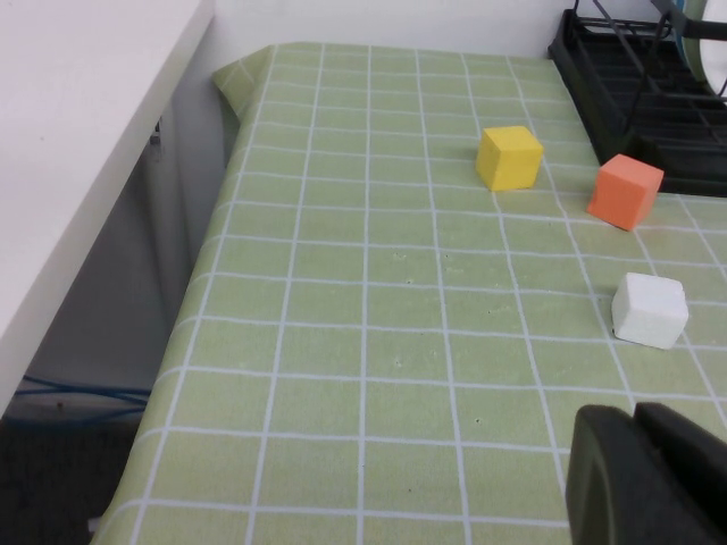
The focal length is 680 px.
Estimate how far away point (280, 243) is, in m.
0.484
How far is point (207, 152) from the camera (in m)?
0.906
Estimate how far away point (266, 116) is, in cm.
64.3
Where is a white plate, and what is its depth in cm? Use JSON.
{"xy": [712, 50], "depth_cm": 63.9}
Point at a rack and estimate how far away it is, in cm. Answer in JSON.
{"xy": [660, 108], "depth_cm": 67.0}
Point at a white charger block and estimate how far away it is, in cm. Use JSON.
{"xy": [650, 311], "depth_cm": 40.4}
